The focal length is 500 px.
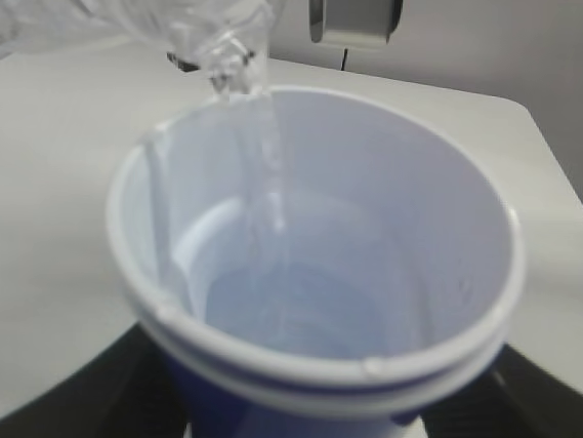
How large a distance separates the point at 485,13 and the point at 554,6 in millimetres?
77

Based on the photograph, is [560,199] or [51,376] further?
[560,199]

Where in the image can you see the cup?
[316,272]

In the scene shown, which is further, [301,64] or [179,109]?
[301,64]

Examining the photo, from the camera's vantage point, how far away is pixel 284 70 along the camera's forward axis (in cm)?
62.3

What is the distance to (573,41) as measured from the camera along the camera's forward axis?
603 mm

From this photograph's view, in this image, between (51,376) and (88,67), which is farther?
(88,67)

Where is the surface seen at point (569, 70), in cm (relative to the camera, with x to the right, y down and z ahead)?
(34.7, -18.6, 62.4)

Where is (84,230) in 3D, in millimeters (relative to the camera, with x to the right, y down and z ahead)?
(-139, 7, 343)

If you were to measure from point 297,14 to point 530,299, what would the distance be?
1.452ft

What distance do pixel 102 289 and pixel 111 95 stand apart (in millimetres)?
270

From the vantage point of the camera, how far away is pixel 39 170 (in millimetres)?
389

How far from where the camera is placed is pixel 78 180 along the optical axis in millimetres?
388

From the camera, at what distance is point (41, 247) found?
1.068 ft

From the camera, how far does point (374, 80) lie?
63.7cm

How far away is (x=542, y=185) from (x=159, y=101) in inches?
15.14

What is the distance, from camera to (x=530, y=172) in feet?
1.63

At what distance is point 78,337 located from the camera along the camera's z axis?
27.6cm
